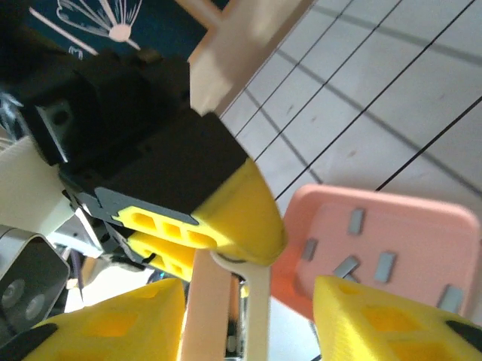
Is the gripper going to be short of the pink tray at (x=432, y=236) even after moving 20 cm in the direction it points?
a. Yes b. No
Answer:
b
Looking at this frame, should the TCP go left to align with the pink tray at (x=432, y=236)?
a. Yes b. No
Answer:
b
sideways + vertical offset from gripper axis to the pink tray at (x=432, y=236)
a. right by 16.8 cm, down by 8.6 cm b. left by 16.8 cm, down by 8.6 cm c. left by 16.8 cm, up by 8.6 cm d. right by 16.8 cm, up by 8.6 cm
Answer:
a
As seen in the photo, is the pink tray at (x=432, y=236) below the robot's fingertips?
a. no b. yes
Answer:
a
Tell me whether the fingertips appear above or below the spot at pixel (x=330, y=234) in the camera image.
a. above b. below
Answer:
b
